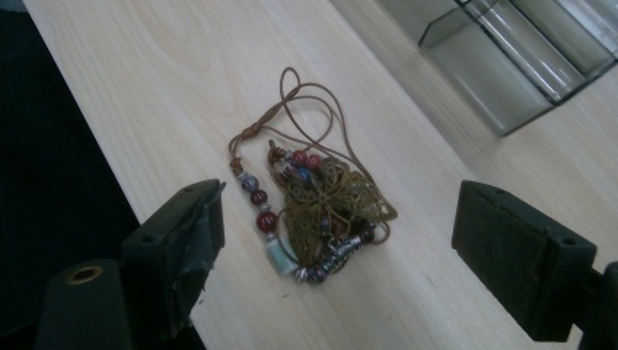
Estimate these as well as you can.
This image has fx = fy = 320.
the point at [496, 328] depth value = 5.5 inches
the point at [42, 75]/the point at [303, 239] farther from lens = the point at [42, 75]
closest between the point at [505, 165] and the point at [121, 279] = the point at [121, 279]
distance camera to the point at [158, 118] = 6.3 inches
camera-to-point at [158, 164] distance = 6.0 inches
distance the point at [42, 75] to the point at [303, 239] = 6.6 inches
